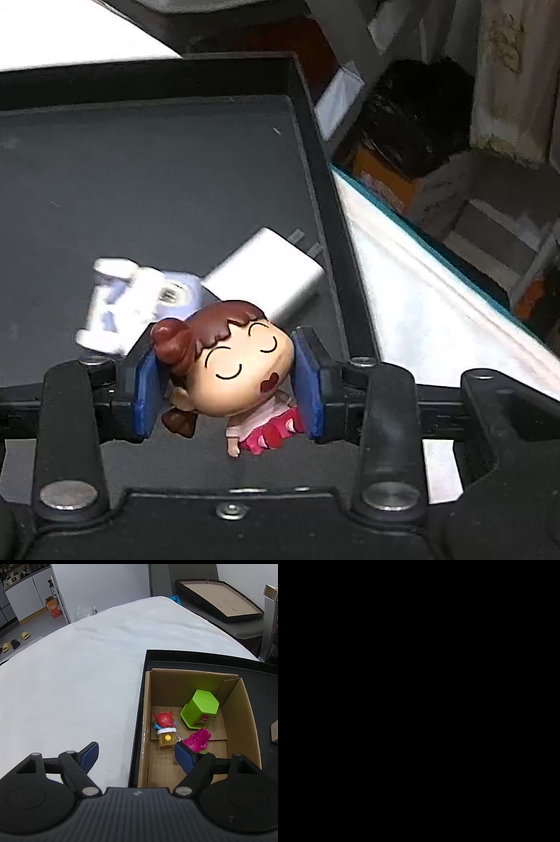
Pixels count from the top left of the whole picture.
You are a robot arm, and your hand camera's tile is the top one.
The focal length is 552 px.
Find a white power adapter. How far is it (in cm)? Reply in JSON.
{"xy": [264, 283], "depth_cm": 25.3}
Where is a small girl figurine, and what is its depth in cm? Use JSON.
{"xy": [235, 371], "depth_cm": 11.8}
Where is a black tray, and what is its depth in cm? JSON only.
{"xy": [69, 161], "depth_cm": 33.1}
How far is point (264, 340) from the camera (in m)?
0.123
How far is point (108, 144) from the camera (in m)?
0.341
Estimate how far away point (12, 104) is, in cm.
35.7
